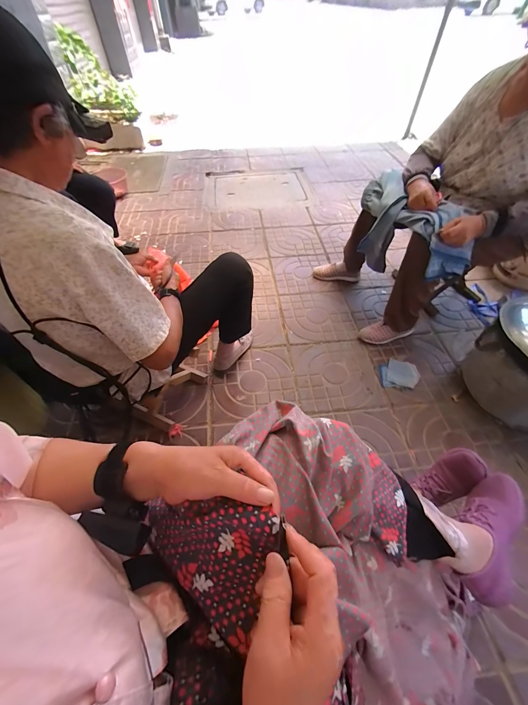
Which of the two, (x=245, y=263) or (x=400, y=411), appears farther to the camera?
(x=400, y=411)

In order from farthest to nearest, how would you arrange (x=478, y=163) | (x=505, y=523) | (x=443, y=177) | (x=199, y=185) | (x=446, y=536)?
(x=199, y=185) > (x=443, y=177) > (x=478, y=163) > (x=505, y=523) > (x=446, y=536)

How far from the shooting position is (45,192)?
1.533 feet

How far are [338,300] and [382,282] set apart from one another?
10.78 inches

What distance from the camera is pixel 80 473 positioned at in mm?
284

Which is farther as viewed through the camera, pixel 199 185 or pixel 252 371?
pixel 199 185

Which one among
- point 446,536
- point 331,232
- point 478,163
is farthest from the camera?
point 331,232

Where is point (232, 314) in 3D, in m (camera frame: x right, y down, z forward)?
(-0.096, -0.112, 0.832)

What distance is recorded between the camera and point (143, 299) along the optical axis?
21.44 inches

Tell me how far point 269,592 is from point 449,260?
3.229ft

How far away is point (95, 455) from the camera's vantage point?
29.6 cm

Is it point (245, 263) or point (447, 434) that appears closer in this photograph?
point (245, 263)

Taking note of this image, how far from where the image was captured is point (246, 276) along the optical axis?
2.511 feet

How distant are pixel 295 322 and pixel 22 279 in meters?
0.947

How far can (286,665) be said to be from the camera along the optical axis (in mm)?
187

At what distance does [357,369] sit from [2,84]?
3.615 feet

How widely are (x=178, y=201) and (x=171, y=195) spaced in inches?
6.24

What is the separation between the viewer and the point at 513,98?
817 mm

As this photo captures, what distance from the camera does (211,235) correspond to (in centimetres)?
168.8

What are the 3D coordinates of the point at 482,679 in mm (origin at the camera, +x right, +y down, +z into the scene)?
(471, 708, 585)

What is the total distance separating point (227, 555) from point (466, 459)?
639 mm

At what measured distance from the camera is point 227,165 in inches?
97.97

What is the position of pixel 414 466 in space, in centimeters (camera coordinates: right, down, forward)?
(46.3, 35.3, 85.0)
